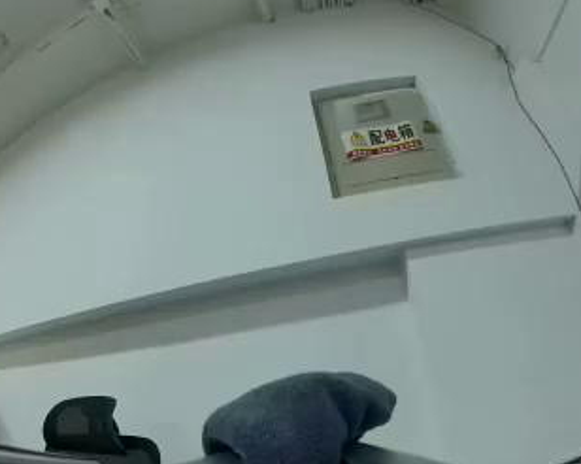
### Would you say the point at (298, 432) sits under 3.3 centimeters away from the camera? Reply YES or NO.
NO

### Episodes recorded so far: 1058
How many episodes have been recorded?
1058 episodes have been recorded so far.

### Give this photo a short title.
Electrical box on a white wall

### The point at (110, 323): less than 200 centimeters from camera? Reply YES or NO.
YES

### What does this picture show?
A tilted view of a white wall with a recessed metal electrical box, a long ledge, and a dark fuzzy object and a black chair-like shape at the bottom.

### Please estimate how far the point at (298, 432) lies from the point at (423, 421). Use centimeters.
93.9 centimeters

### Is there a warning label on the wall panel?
Yes, the panel has a label with a yellow warning triangle.

